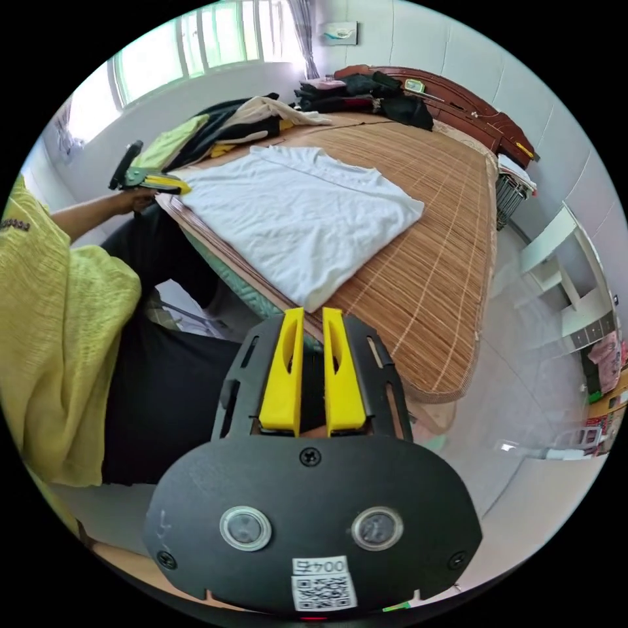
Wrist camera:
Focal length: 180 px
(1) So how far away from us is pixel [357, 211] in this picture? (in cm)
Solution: 28.1
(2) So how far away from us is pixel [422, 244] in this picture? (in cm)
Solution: 27.1
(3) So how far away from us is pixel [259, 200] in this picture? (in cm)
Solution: 28.4
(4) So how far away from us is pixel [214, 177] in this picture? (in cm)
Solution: 33.3
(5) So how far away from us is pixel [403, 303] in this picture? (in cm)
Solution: 20.7
